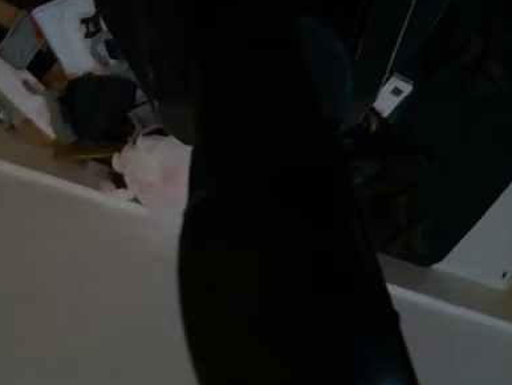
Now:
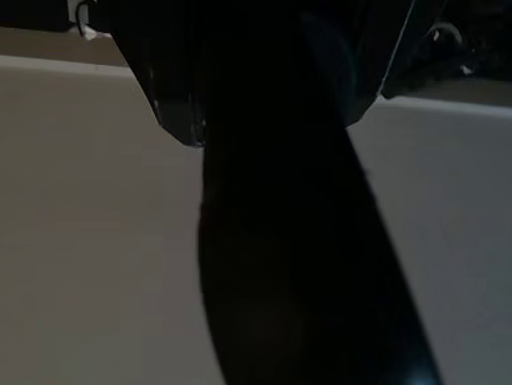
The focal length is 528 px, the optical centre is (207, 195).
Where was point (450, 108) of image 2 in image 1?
hidden
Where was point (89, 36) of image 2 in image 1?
out of view
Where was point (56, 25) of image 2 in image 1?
out of view
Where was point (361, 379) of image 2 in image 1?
on the gripper
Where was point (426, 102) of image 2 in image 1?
hidden
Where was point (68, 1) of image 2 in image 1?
out of view
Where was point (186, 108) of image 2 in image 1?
on the gripper
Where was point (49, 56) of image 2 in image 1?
out of view
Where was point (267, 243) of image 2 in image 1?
on the gripper
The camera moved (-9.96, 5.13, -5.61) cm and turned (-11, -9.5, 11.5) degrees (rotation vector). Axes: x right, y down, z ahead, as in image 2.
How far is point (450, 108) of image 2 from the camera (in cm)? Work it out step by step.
In image 1: hidden, so can't triangulate
Estimated depth ≈ 91.8 cm
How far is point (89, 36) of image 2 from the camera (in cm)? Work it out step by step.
In image 1: out of view, so can't triangulate
Estimated depth ≈ 93.7 cm
